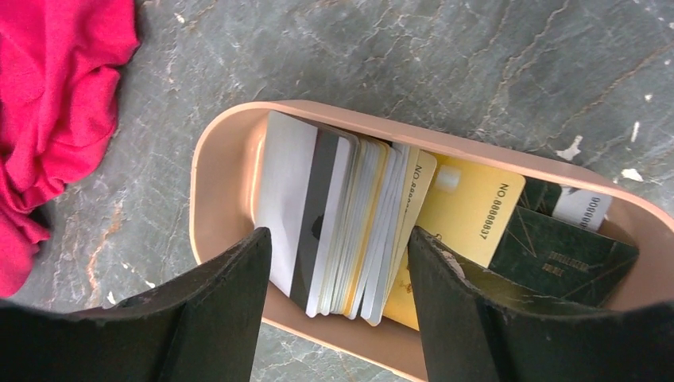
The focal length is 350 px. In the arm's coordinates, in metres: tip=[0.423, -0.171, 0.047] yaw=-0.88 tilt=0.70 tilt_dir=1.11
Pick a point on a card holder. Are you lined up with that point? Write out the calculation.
Card holder: at (637, 224)
Spot straight below the gripper: (338, 235)
Error right in the image ≈ 0.116 m
Error up in the image ≈ 0.010 m
Image right, in the arm's axes = (cos(yaw), sin(yaw)) = (cos(-0.88), sin(-0.88)) = (0.637, -0.771)
Image up, in the arm's axes = (-sin(yaw), cos(yaw)) = (0.771, 0.637)
Move = error right × image right + error up × image up = 0.116 × (0.637, -0.771) + 0.010 × (0.771, 0.637) = (0.082, -0.083) m
Target = tip + move = (0.423, -0.171) + (0.082, -0.083) = (0.505, -0.254) m
Length of the move = √(0.082² + (-0.083)²) = 0.117 m
Lined up (within 0.02 m)? 0.117 ≥ 0.02, so no
